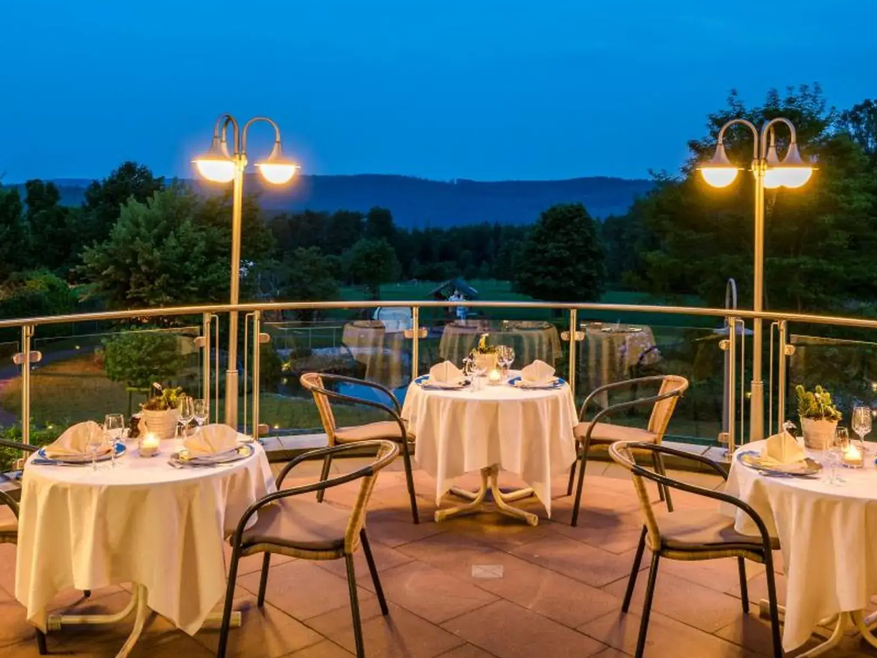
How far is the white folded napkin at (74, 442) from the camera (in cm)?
363.5
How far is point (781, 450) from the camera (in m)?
3.65
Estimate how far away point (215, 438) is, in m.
3.75
